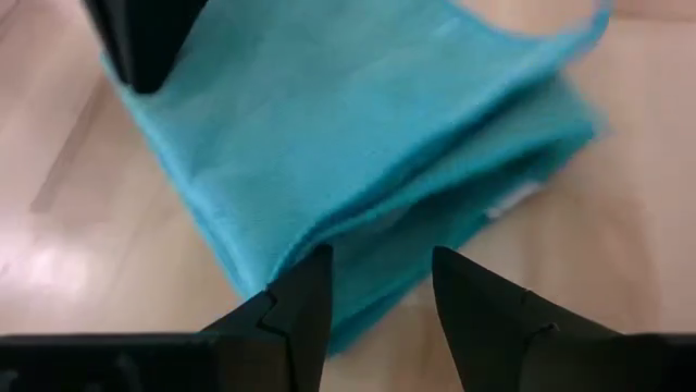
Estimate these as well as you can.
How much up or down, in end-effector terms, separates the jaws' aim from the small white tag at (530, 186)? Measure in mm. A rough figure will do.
14 up
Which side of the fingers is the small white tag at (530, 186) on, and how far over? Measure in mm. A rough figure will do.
58 to the right
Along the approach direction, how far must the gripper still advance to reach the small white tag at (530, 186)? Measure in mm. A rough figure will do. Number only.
30
